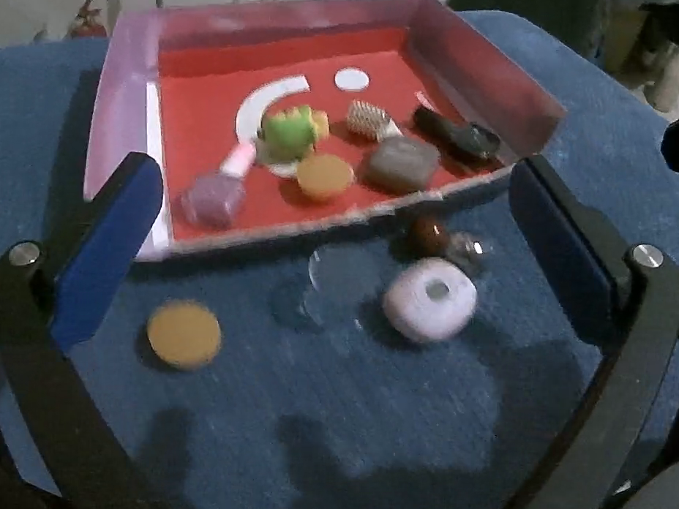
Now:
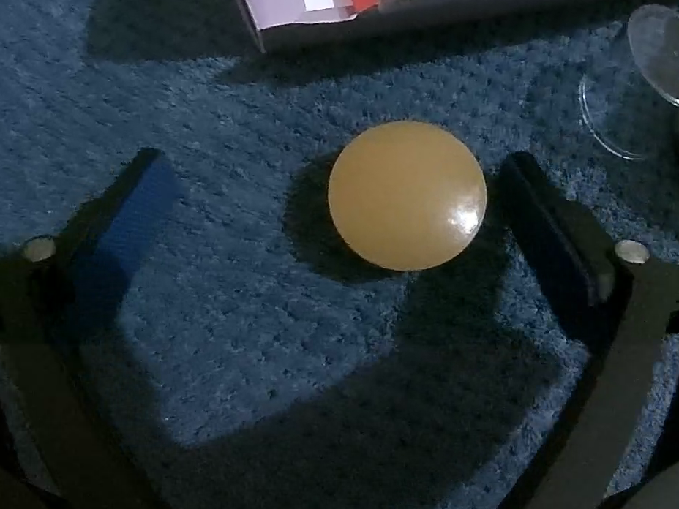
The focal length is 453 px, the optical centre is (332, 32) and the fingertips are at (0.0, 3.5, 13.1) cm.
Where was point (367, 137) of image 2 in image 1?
[166, 311]
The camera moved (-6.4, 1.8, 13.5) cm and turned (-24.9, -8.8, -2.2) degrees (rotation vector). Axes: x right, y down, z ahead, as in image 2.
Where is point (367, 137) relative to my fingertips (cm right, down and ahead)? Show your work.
In image 1: (166, 311)
Lens distortion: too large to triangulate
Depth ≈ 10.8 cm
Right of the camera = (x - centre x) · depth / focal length = (367 - 332) · 10.8 / 453 = 0.8 cm
Down from the camera = (y - centre y) · depth / focal length = (137 - 32) · 10.8 / 453 = 2.5 cm
Offset = (right, down, depth) - fingertips = (0.8, 2.5, 10.8) - (0.0, 3.5, 13.1) = (0.8, -1.0, -2.3) cm
Between the fingers? maybe
